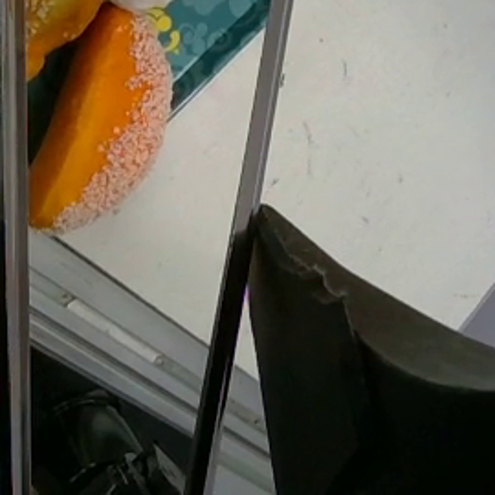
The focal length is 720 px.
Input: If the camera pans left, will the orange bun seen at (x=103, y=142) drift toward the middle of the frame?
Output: yes
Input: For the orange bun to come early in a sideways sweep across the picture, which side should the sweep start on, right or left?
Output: left
